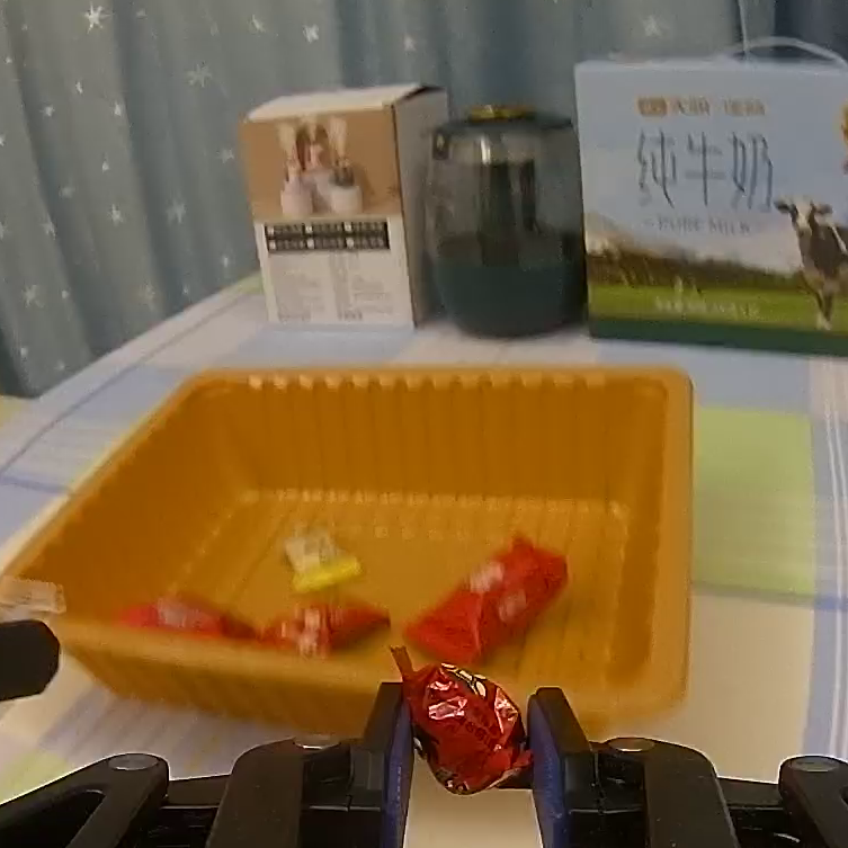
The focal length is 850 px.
- From one position equally far from both, which of the blue milk carton near 800,206 or the red snack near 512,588 would still fit entirely in the frame at a tighter zoom?
= the red snack
- If a lidar swept both from the same distance, which of the red snack or the blue milk carton near 800,206 would it hit with more beams?
= the blue milk carton
- If the camera turned away from the blue milk carton near 800,206 by mistake, from which edge of the view would the blue milk carton near 800,206 leave, right or left?
= right
- Imagine wiping the image blank with a sideways stroke beginning at the right border. Does the blue milk carton near 800,206 vanish ahead of the centre point?
= yes
